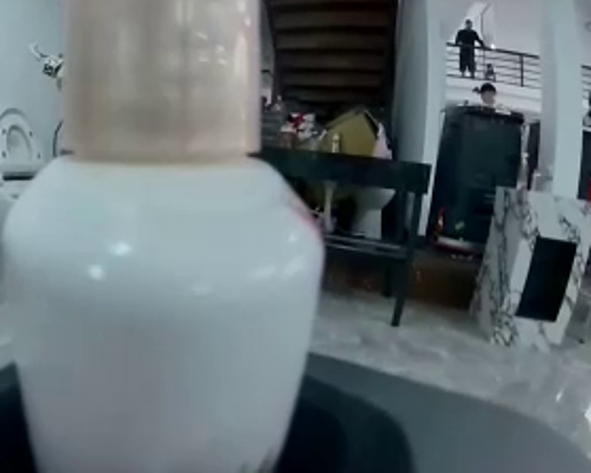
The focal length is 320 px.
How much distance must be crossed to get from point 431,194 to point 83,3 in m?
2.420

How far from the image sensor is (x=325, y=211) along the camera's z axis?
2.016 meters

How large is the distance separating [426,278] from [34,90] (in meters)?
2.936

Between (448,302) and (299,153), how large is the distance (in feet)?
4.560

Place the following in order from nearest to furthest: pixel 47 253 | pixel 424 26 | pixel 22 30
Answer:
pixel 47 253
pixel 22 30
pixel 424 26

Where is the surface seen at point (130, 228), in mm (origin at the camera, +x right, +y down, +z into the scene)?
(-31, -1, 56)

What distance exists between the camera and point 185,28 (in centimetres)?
5.7

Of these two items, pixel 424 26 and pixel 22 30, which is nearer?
pixel 22 30

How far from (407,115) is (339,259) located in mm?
1433

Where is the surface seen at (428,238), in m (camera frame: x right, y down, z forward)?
(0.918, 0.027, 2.327)

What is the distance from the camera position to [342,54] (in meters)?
3.170

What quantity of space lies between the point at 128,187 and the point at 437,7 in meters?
2.654

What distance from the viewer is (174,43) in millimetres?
56

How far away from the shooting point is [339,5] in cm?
264.2

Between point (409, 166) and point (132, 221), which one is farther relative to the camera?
point (409, 166)

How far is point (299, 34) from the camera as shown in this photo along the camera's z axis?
9.750 ft

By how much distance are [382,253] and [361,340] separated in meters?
0.483

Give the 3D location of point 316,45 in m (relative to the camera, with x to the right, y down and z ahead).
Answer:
(0.322, -1.876, 3.009)

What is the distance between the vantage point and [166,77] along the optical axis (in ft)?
0.188

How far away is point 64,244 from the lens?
0.169ft

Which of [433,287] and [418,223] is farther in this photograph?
[433,287]

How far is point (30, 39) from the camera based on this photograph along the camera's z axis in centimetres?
138.9

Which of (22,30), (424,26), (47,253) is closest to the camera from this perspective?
(47,253)
